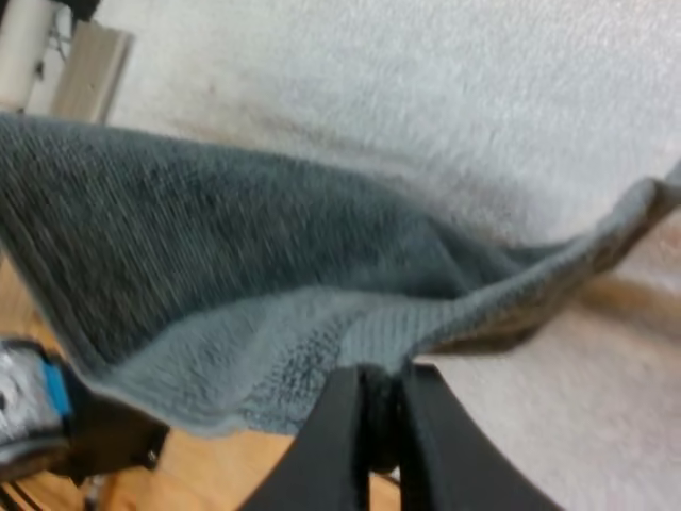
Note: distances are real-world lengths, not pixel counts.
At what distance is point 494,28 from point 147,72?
35.0 centimetres

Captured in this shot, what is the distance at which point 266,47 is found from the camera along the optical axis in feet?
1.808

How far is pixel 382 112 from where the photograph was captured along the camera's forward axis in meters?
0.478

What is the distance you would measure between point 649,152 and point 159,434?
0.446 meters

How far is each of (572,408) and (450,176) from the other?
0.168 metres

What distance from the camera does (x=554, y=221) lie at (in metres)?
0.400

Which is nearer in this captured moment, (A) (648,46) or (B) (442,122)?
(A) (648,46)

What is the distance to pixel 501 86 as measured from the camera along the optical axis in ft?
1.414

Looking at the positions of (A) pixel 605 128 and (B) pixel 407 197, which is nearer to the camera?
(A) pixel 605 128

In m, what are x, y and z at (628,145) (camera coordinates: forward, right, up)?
(0.383, 0.164, 0.071)

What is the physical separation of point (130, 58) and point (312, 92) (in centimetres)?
23.7

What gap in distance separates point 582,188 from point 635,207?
44mm

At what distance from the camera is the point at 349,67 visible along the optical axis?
1.643 ft

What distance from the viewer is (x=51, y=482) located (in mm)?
632

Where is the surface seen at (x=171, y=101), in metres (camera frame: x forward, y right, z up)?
(0.605, -0.164, 0.152)

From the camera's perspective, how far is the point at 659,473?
35.3 centimetres

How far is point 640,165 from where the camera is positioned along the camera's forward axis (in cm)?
37.8

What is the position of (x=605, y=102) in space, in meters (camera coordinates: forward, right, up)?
(0.393, 0.155, 0.098)

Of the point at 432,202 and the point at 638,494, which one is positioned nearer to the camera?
the point at 638,494

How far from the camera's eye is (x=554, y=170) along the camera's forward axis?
0.404 m

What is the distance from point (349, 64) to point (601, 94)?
19.3 centimetres
